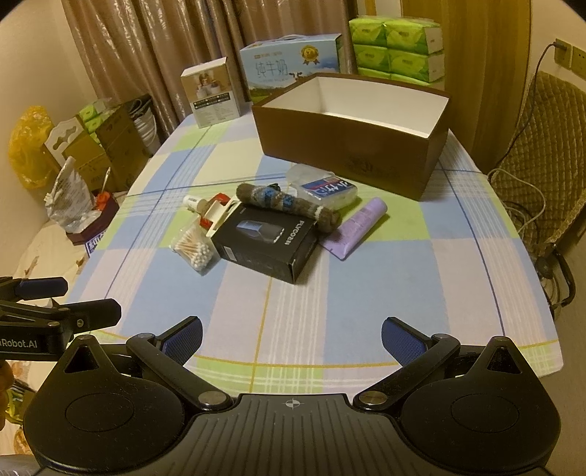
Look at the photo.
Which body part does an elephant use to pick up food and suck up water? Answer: An elephant uses its trunk.
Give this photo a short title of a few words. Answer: Gripper Above a Cluttered Table
Compute the depth of the knitted roll at (289, 207) in camera coordinates. Answer: Seen from the camera, the knitted roll at (289, 207) lies at a depth of 357 mm.
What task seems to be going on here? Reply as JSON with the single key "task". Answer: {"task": "picking items from a pile on the table, likely to pack them into a box"}
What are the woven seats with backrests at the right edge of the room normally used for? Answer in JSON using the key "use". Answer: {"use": "sitting on"}
